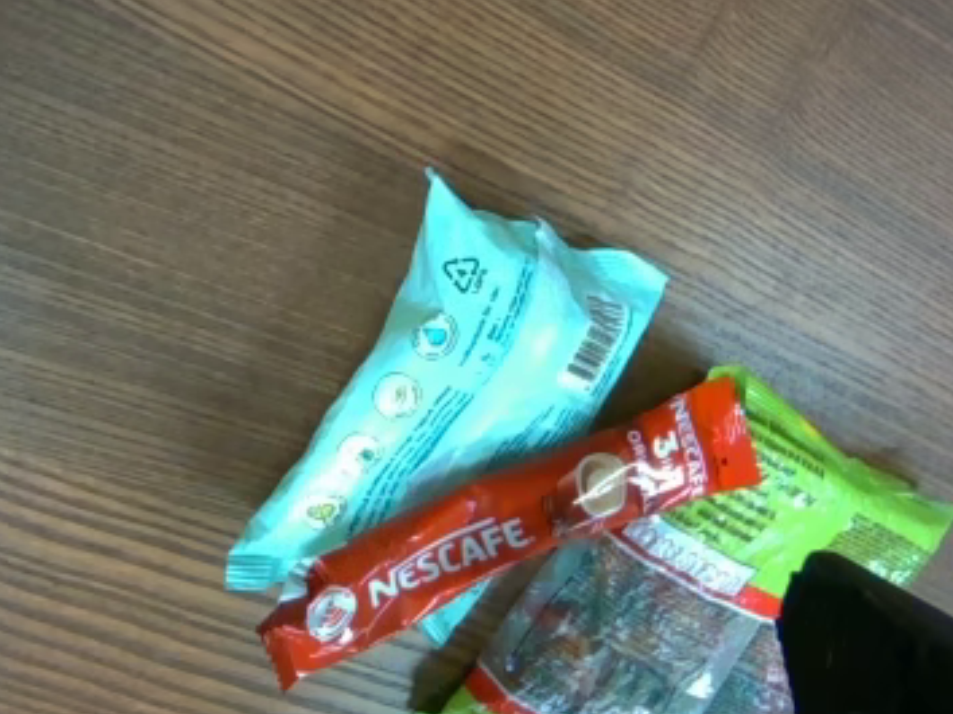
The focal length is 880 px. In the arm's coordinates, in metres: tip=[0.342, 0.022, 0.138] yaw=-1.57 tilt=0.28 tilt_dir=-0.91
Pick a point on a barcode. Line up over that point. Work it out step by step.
Barcode: pixel (607, 313)
Going straight down, the gripper lands at: (225, 262)
Offset right in the image ≈ 0.102 m
Offset up in the image ≈ -0.013 m
Image right, in the arm's axes = (cos(yaw), sin(yaw)) = (cos(-1.57), sin(-1.57)) = (0.001, -1.000)
Image up, in the arm's axes = (-sin(yaw), cos(yaw)) = (1.000, 0.001)
Move = offset right × image right + offset up × image up = 0.102 × (0.001, -1.000) + (-0.013) × (1.000, 0.001) = (-0.013, -0.102) m
Goal = tip + move = (0.342, 0.022) + (-0.013, -0.102) = (0.329, -0.080) m
Length of the move = √((-0.013)² + (-0.102)²) = 0.103 m
Lined up already (within 0.02 m)? 0.103 ≥ 0.02, so no
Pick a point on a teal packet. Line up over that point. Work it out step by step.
Teal packet: pixel (488, 375)
Going straight down, the gripper lands at: (225, 262)
Offset right in the image ≈ 0.065 m
Offset up in the image ≈ -0.026 m
Image right, in the arm's axes = (cos(yaw), sin(yaw)) = (cos(-1.57), sin(-1.57)) = (0.001, -1.000)
Image up, in the arm's axes = (-sin(yaw), cos(yaw)) = (1.000, 0.001)
Move = offset right × image right + offset up × image up = 0.065 × (0.001, -1.000) + (-0.026) × (1.000, 0.001) = (-0.026, -0.065) m
Goal = tip + move = (0.342, 0.022) + (-0.026, -0.065) = (0.316, -0.043) m
Length of the move = √((-0.026)² + (-0.065)²) = 0.070 m
Lined up already (within 0.02 m)? 0.070 ≥ 0.02, so no
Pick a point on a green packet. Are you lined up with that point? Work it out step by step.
Green packet: pixel (625, 683)
Going straight down, the gripper lands at: (225, 262)
Offset right in the image ≈ 0.126 m
Offset up in the image ≈ -0.145 m
Image right, in the arm's axes = (cos(yaw), sin(yaw)) = (cos(-1.57), sin(-1.57)) = (0.001, -1.000)
Image up, in the arm's axes = (-sin(yaw), cos(yaw)) = (1.000, 0.001)
Move = offset right × image right + offset up × image up = 0.126 × (0.001, -1.000) + (-0.145) × (1.000, 0.001) = (-0.145, -0.126) m
Goal = tip + move = (0.342, 0.022) + (-0.145, -0.126) = (0.197, -0.104) m
Length of the move = √((-0.145)² + (-0.126)²) = 0.192 m
Lined up (within 0.02 m)? 0.192 ≥ 0.02, so no
